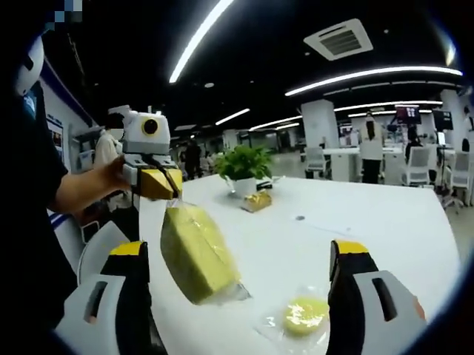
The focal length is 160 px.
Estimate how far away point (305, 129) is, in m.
5.359
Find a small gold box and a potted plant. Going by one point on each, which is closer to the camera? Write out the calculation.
Small gold box: at (257, 201), depth ~ 77.7 cm
Potted plant: at (244, 164), depth ~ 91.4 cm
Compare the depths: 77.7 < 91.4
Answer: small gold box
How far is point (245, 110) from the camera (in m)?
5.291
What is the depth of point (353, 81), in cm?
317.8
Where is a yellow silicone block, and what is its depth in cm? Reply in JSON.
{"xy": [196, 254], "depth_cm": 10.4}
